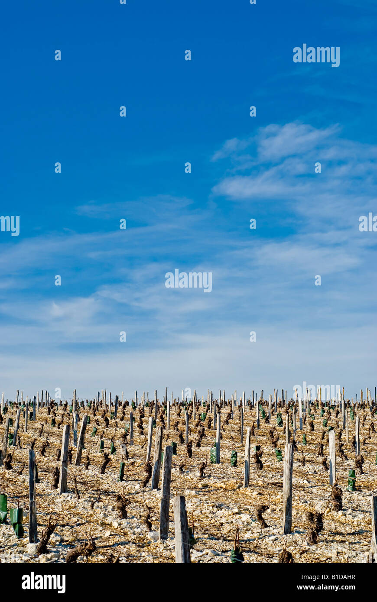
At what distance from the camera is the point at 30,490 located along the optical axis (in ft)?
44.6

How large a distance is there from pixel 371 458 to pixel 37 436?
19719 mm

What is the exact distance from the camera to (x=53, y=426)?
35875 mm

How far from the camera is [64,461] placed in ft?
60.3

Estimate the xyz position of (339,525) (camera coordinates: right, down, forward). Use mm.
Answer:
(4415, 6588, 14680)

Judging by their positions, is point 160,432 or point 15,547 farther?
point 160,432

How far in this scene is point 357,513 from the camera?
51.5ft

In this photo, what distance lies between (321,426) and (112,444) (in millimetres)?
17876

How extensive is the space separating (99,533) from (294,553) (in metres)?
5.34

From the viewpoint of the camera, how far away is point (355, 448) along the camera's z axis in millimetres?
27109

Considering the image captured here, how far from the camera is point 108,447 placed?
28.2m

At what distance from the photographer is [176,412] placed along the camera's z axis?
1721 inches

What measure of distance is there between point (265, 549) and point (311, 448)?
53.4 feet

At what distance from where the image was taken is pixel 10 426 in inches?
1375

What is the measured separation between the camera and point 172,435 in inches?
1270

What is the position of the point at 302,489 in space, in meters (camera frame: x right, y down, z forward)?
(4.38, 7.24, 19.27)

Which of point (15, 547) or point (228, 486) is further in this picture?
point (228, 486)

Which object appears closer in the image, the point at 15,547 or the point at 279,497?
the point at 15,547

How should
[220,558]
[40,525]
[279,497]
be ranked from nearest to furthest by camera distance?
[220,558] → [40,525] → [279,497]

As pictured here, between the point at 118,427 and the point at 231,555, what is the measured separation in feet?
79.6

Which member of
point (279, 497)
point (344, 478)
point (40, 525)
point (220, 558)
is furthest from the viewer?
point (344, 478)

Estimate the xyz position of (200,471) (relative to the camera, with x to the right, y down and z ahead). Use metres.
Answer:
(0.51, 7.06, 20.67)
